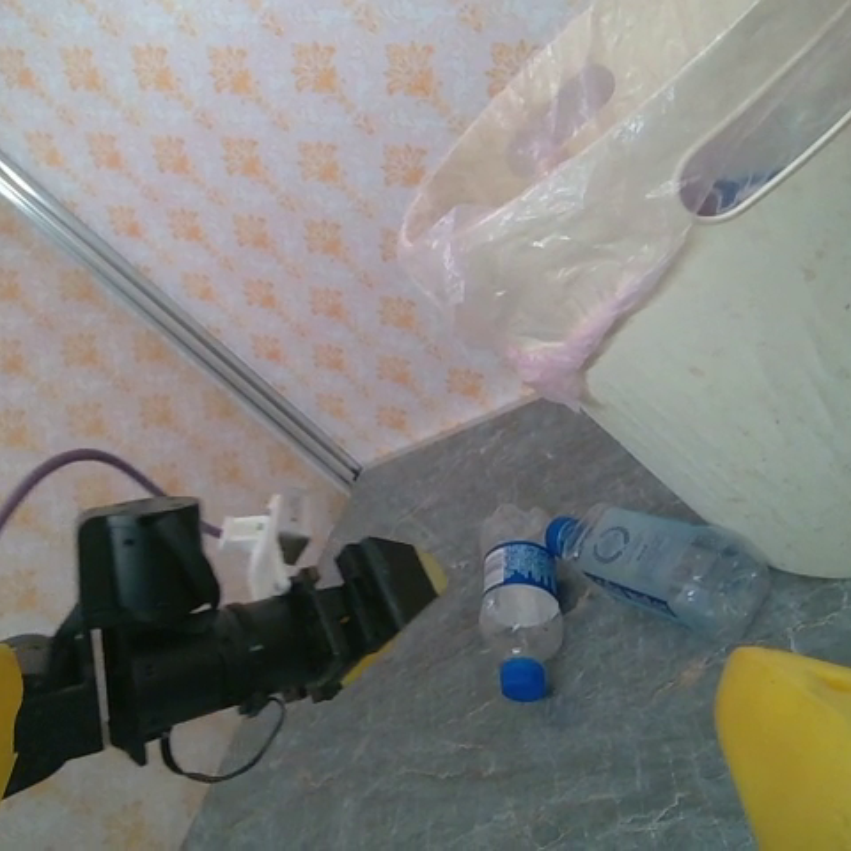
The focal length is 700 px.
Decreasing the gripper's distance from the blue cap seen at (522, 674) requires a lateral move to the right.
Increasing the gripper's distance from the bottle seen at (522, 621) requires a lateral move to the left.
